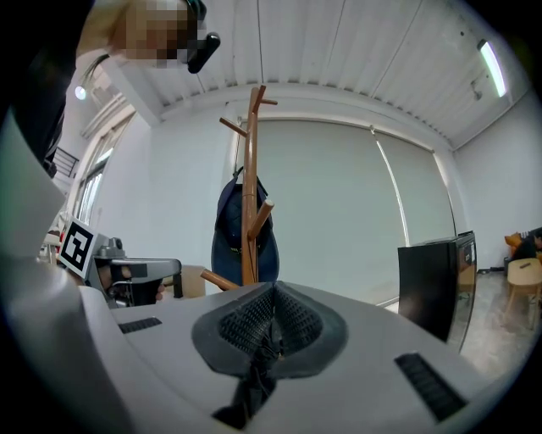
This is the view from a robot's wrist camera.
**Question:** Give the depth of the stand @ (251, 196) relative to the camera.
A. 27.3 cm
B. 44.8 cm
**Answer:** A

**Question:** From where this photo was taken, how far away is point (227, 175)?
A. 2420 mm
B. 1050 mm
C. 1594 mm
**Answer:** B

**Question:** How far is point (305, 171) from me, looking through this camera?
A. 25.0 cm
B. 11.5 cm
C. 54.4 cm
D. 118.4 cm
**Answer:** D

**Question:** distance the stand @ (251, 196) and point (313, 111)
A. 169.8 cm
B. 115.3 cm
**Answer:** A

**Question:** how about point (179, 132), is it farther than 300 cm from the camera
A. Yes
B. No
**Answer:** B

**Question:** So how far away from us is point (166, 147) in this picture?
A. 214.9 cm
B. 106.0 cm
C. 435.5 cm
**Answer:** B

